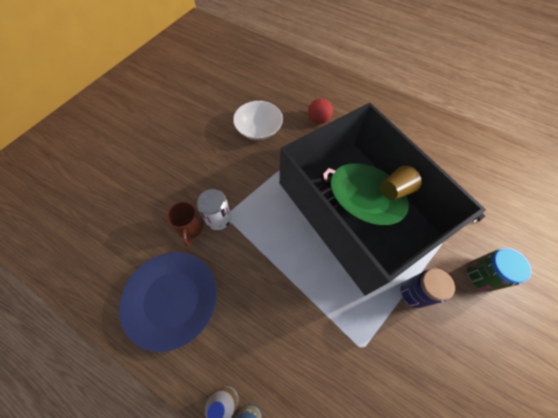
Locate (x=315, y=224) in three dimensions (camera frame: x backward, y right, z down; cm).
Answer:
(-75.9, 9.9, 4.2)

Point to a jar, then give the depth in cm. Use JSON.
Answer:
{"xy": [499, 270], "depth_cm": 63.6}

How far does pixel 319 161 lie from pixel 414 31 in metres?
2.169

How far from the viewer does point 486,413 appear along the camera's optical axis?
0.602 metres

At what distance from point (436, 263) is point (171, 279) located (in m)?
0.703

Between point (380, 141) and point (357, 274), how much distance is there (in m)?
0.393

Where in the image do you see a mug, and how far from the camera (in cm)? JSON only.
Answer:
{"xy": [183, 218], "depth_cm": 79.2}

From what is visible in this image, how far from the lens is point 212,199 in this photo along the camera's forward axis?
27.55 inches

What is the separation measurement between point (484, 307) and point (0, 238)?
1.294m

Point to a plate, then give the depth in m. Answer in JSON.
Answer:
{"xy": [367, 194], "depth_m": 0.745}

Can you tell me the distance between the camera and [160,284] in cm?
70.9

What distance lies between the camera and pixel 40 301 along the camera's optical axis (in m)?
1.307

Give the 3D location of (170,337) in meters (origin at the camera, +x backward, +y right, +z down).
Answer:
(-0.648, -0.253, 0.300)

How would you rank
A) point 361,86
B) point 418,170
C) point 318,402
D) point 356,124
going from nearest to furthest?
point 318,402 < point 418,170 < point 356,124 < point 361,86

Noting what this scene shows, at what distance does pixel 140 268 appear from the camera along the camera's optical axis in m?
0.710

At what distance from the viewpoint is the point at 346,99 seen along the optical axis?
1.018 meters

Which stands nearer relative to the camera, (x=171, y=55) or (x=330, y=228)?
(x=330, y=228)

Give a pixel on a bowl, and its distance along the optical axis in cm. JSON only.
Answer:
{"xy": [258, 119], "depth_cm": 96.1}

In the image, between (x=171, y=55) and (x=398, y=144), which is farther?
(x=171, y=55)

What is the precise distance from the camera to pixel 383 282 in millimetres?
581

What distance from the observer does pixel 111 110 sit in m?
0.977
